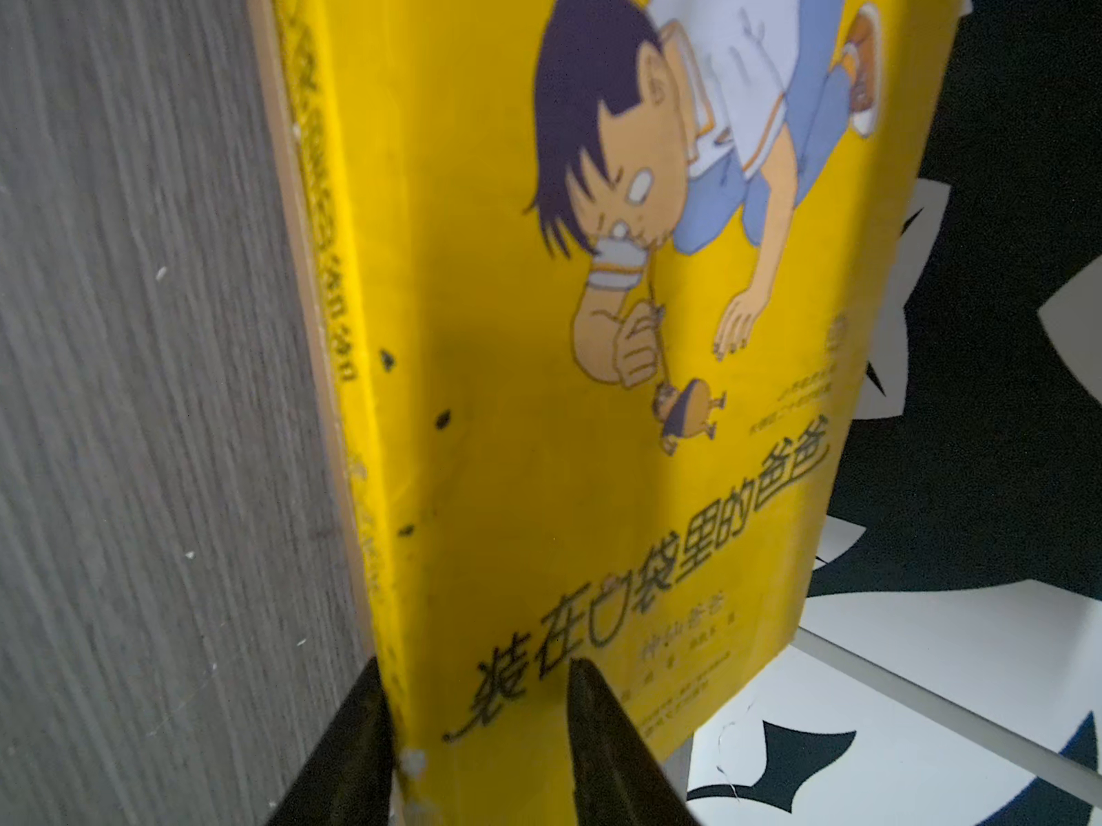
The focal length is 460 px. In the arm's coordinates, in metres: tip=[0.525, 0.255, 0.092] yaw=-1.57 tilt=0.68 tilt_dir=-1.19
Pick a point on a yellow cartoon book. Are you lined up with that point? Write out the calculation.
Yellow cartoon book: pixel (503, 358)
Going straight down, the gripper lands at: (486, 683)
Gap right in the picture ≈ -0.004 m
Gap up in the picture ≈ 0.063 m
Picture right, in the arm's axes = (cos(yaw), sin(yaw)) = (cos(-1.57), sin(-1.57)) = (0.001, -1.000)
Picture up, in the arm's axes = (-sin(yaw), cos(yaw)) = (1.000, 0.001)
Move = gap right × picture right + gap up × picture up = -0.004 × (0.001, -1.000) + 0.063 × (1.000, 0.001) = (0.063, 0.004) m
Target = tip + move = (0.525, 0.255) + (0.063, 0.004) = (0.588, 0.259) m
Length of the move = √(0.063² + 0.004²) = 0.063 m
Lined up (within 0.02 m)? 0.063 ≥ 0.02, so no
